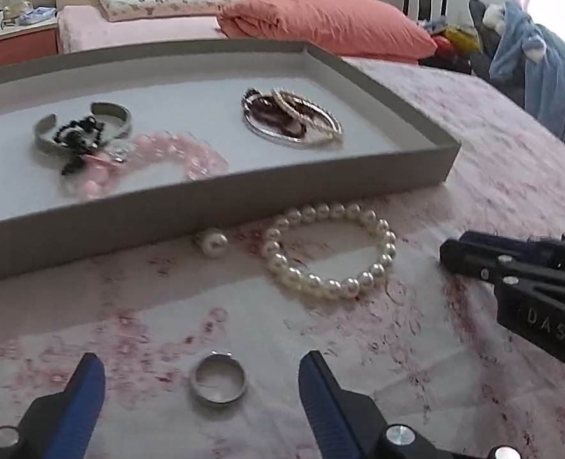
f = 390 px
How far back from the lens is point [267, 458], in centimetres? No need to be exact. approximately 12 cm
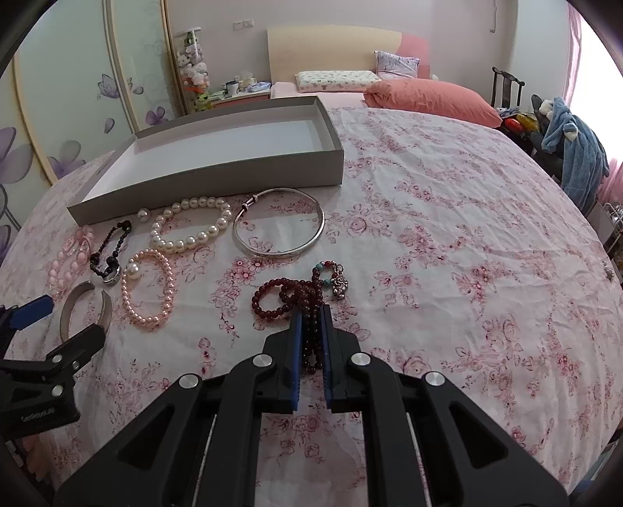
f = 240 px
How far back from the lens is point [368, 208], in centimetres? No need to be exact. approximately 19 cm
